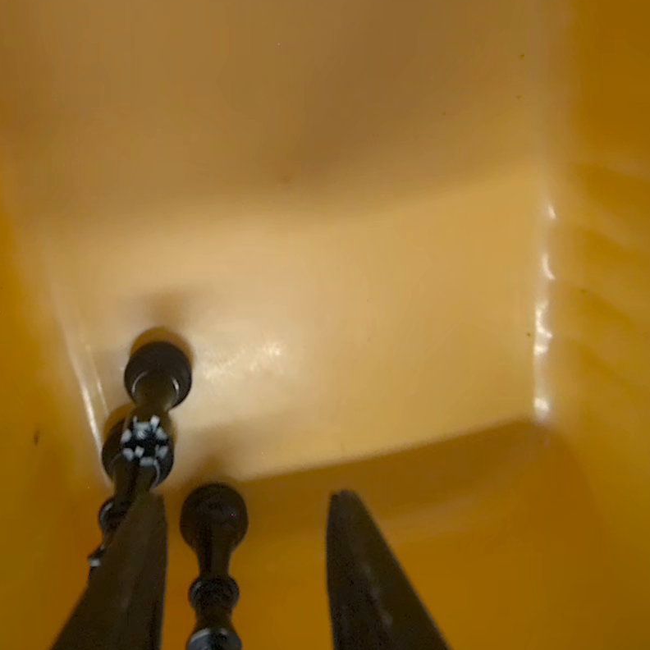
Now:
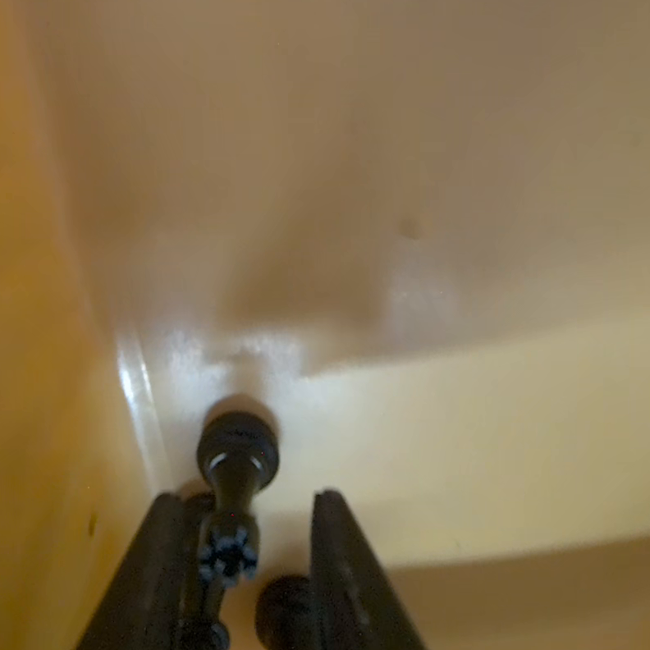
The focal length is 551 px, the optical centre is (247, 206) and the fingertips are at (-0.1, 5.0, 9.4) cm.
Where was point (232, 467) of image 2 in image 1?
[152, 381]
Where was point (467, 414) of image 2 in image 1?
[340, 333]
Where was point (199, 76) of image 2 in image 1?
[116, 69]
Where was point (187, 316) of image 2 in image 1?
[112, 266]
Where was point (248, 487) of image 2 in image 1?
[165, 399]
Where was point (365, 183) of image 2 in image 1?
[247, 148]
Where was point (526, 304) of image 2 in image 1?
[377, 239]
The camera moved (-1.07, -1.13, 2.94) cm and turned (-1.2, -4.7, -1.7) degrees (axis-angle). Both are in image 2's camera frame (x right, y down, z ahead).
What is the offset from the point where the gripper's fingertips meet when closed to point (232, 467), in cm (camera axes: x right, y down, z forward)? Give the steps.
Same point in image 1: (152, 381)
Lens distortion: small
With the camera's turn undone = (152, 381) rotated by (1.2, 4.7, 1.7) degrees = (194, 364)
Disparity in y = 364 - 467 = -103 px
Pixels from centre = 364 - 206 = 158 px
Depth = (focal length * move down - pixels from centre * move ahead) / disparity = (551 * (-1.13) - 158 * 2.94) / (-103) = (-622.63 - 464.52) / (-103) = -1087.15 / (-103) = 10.6 cm
Right of the camera: about -0.3 cm
Down from the camera: about 4.7 cm
Offset = (right, down, depth) - fingertips = (-0.3, 4.7, 10.6) - (-0.1, 5.0, 9.4) = (-0.2, -0.3, 1.2) cm
Between the fingers? maybe
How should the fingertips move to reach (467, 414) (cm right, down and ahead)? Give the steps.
Same point in image 1: (340, 333)
Lens distortion: small
With the camera's turn undone = (340, 333) rotated by (1.2, 4.7, 1.7) degrees = (383, 326)
Disparity in y = 326 - 414 = -88 px
Pixels from centre = 326 - 206 = 120 px
Depth = (focal length * move down - pixels from centre * move ahead) / disparity = (551 * (-1.13) - 120 * 2.94) / (-88) = (-622.63 - 352.8) / (-88) = -975.43 / (-88) = 11.1 cm
Right of the camera: about 4.4 cm
Down from the camera: about 3.9 cm
Offset = (right, down, depth) - fingertips = (4.4, 3.9, 11.1) - (-0.1, 5.0, 9.4) = (4.5, -1.1, 1.7) cm
Between the fingers? no
